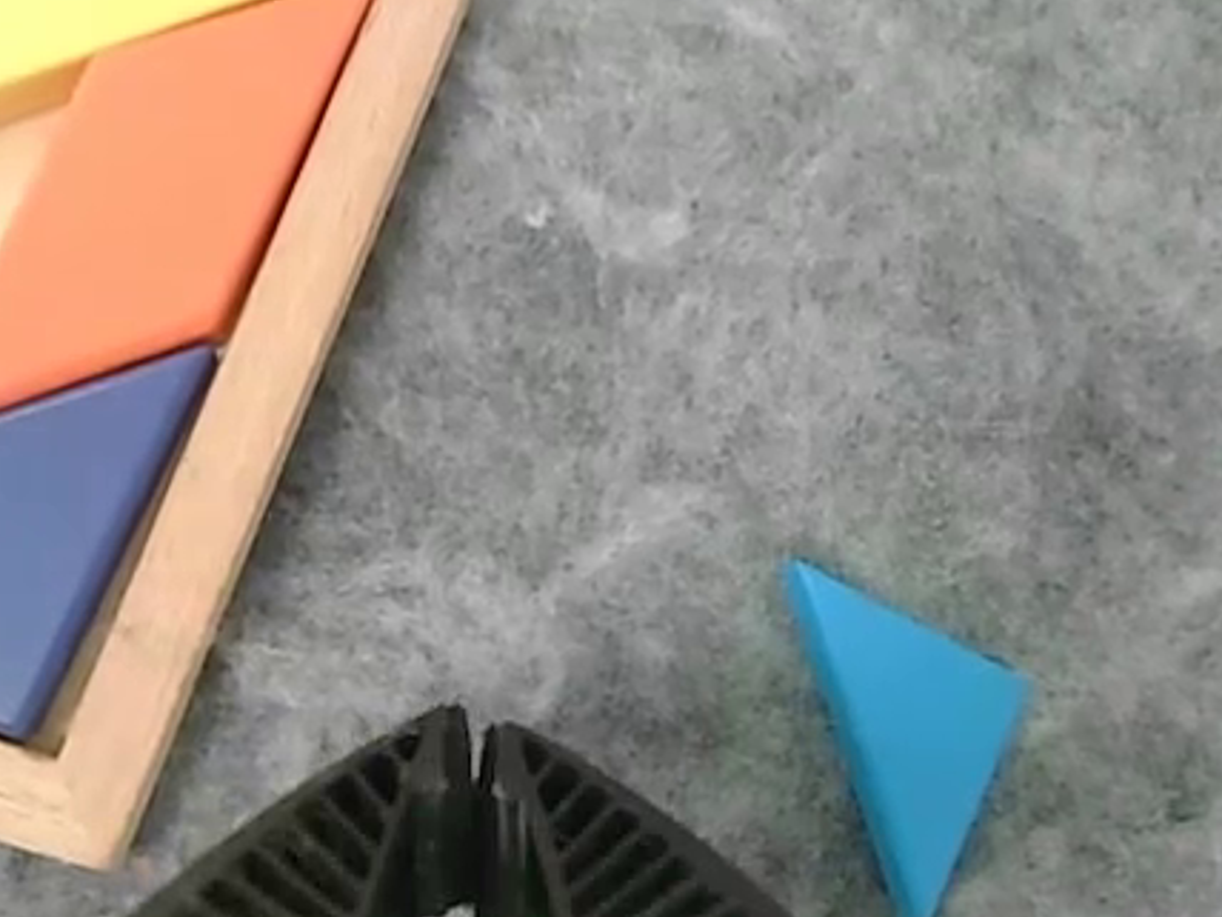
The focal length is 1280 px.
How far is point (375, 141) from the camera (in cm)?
15.5
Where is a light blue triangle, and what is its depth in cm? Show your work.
Location: (906, 718)
Opposite edges: (840, 752), (1026, 687)
Span in the image = √((1026 − 840)² + (752 − 687)²) = 197 px
Actual span ≈ 2.6 cm
Depth = focal length × actual span / span in the image = 1280 × 2.6 / 197 = 16.9 cm
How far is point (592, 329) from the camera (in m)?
0.166
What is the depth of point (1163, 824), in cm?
17.3
